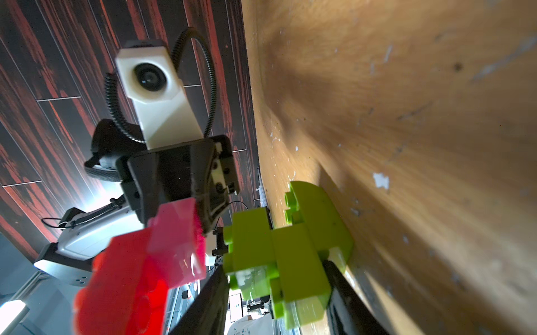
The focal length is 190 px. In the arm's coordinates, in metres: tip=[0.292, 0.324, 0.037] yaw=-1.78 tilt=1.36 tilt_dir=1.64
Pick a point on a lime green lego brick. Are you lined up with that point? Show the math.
Lime green lego brick: pixel (338, 237)
Where the gripper would land if lowered straight down: (271, 272)
Offset right in the picture: about 0.000 m
Offset up in the picture: about 0.021 m
Picture right, in the arm's axes = (cos(yaw), sin(yaw)) = (cos(-1.78), sin(-1.78)) = (-0.208, -0.978)
Picture up, in the arm's axes = (-sin(yaw), cos(yaw)) = (0.978, -0.208)
Move = offset right * picture right + offset up * picture up = 0.000 * (-0.208, -0.978) + 0.021 * (0.978, -0.208) = (0.021, -0.004) m
Goal = tip + move = (0.292, 0.324) + (0.021, -0.004) = (0.313, 0.320) m
Length of the move = sqrt(0.021^2 + (-0.004)^2) = 0.021 m
Lined up (within 0.02 m)? 0.021 >= 0.02, so no
